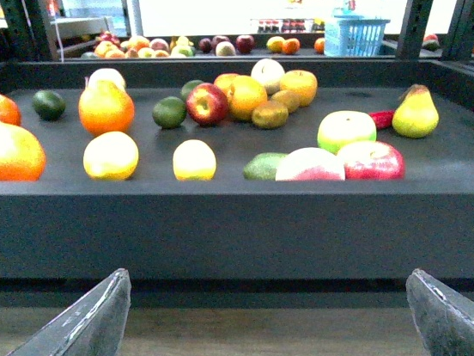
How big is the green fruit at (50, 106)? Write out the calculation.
Actual span ≈ 6.7 cm
Edges: (36, 92), (59, 115)
Apparent span = √((59 - 36)² + (115 - 92)²) = 33 px
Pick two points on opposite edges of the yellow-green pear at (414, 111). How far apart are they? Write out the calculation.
Actual span ≈ 7.4 cm
Edges: (400, 104), (437, 123)
Apparent span = √((437 - 400)² + (123 - 104)²) = 42 px
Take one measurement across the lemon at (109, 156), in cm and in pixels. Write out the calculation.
Actual span ≈ 7.2 cm
Edges: (83, 156), (138, 156)
Apparent span = 138 - 83 = 55 px
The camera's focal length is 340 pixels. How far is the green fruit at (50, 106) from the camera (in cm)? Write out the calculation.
Depth = focal length × actual span / apparent span = 340 × 6.7 / 33 = 69.0 cm
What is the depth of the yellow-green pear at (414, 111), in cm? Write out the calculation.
Depth = focal length × actual span / apparent span = 340 × 7.4 / 42 = 59.9 cm
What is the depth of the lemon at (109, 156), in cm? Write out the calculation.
Depth = focal length × actual span / apparent span = 340 × 7.2 / 55 = 44.5 cm
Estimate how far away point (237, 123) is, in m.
0.691
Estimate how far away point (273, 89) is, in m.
0.836
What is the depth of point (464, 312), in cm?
7.8
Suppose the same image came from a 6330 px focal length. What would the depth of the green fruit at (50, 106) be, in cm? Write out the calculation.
Depth = focal length × actual span / apparent span = 6330 × 6.7 / 33 = 1285.2 cm
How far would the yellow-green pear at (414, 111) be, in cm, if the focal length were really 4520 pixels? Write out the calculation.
Depth = focal length × actual span / apparent span = 4520 × 7.4 / 42 = 796.4 cm
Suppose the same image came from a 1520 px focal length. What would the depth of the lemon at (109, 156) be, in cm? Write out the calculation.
Depth = focal length × actual span / apparent span = 1520 × 7.2 / 55 = 199.0 cm
